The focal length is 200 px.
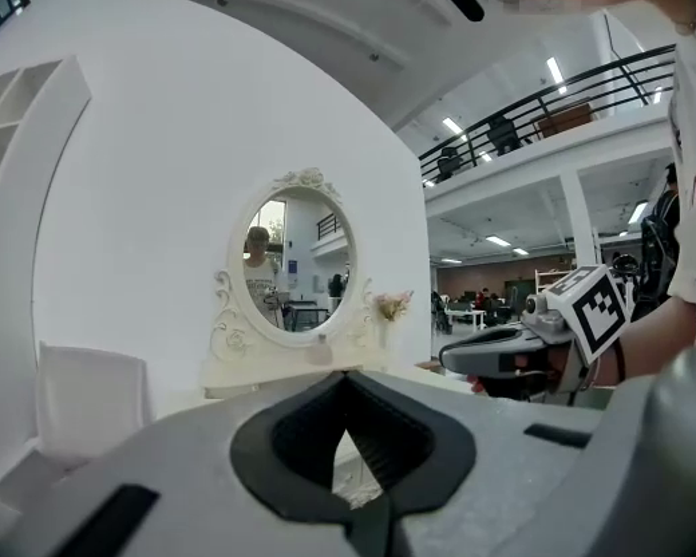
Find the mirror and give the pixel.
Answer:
(297, 263)

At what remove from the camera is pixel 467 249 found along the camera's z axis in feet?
16.20

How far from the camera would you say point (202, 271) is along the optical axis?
61.4 cm

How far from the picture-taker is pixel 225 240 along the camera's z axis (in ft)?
2.17

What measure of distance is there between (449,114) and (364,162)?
421.8cm

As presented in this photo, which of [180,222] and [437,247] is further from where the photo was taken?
[437,247]

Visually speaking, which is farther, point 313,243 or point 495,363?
point 313,243

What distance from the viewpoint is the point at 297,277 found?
2.637 feet

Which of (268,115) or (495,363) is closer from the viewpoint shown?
(495,363)

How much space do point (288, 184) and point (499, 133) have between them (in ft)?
12.84

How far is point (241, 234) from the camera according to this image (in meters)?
0.65

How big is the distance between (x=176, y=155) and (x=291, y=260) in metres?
0.63

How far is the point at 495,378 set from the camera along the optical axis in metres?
0.17

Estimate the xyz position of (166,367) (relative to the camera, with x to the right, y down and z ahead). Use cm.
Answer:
(-61.9, 31.3, 51.9)

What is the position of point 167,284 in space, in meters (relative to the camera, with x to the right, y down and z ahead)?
(-0.611, 0.024, 0.548)

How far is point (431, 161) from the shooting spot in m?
3.57

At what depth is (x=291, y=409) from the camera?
6.7 cm

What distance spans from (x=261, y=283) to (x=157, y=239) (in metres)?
0.41
